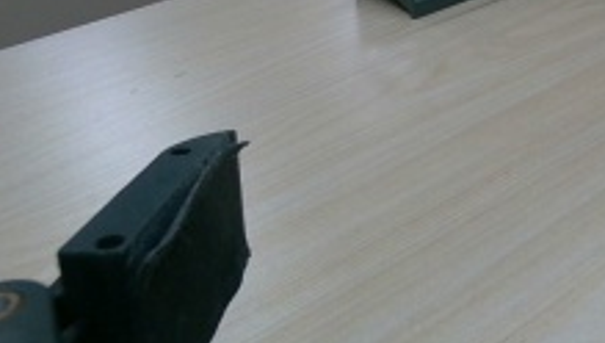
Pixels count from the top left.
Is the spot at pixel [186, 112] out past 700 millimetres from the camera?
No
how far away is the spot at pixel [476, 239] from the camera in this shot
245 millimetres
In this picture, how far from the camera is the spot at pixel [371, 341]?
216 millimetres
